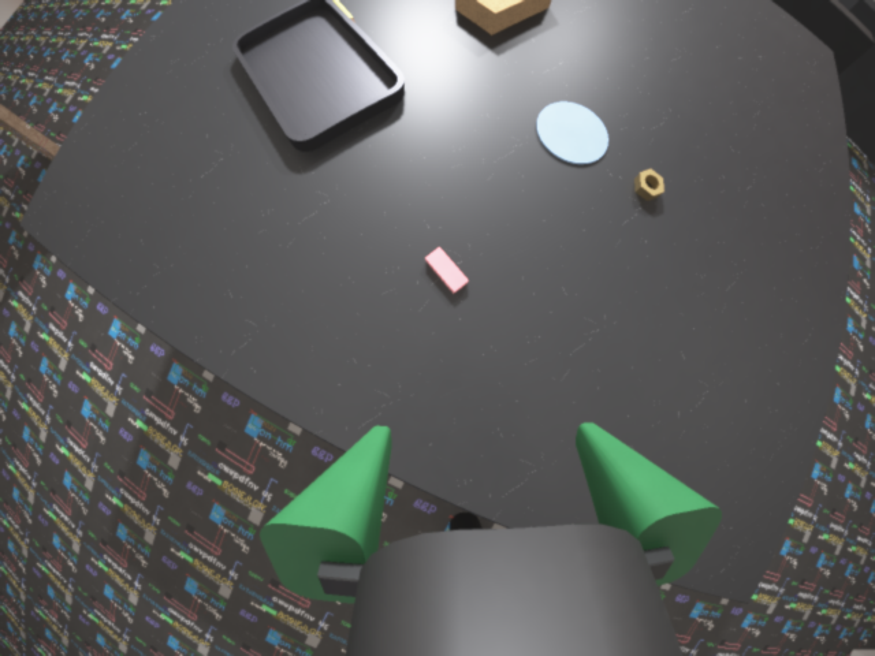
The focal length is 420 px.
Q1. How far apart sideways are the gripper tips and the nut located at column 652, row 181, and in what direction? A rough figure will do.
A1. 237 millimeters to the right

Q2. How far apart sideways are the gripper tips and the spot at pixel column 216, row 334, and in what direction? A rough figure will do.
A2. 268 millimeters to the left

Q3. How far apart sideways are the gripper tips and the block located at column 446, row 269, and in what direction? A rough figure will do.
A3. 15 millimeters to the left

